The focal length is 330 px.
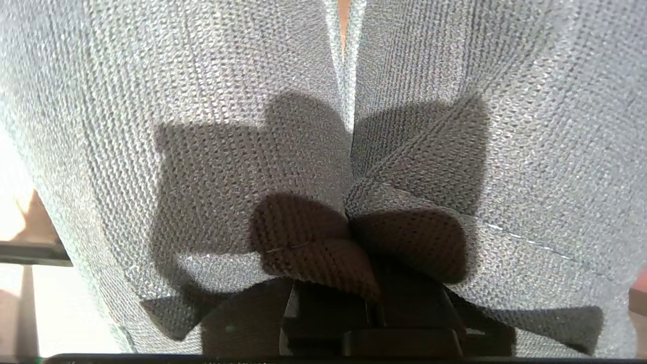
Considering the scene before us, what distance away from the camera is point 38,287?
1.011ft

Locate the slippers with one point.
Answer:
[201,101]

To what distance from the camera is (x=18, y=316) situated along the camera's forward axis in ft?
1.020

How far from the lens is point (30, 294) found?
0.308 m
